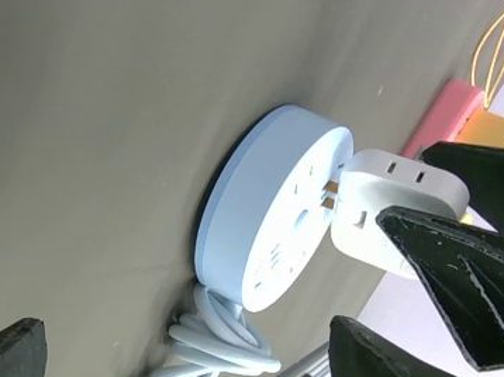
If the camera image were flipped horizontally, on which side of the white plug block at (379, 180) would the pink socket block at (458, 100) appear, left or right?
left
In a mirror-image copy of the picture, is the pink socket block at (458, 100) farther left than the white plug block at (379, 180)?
yes
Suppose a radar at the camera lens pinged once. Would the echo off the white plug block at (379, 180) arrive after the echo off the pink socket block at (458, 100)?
no
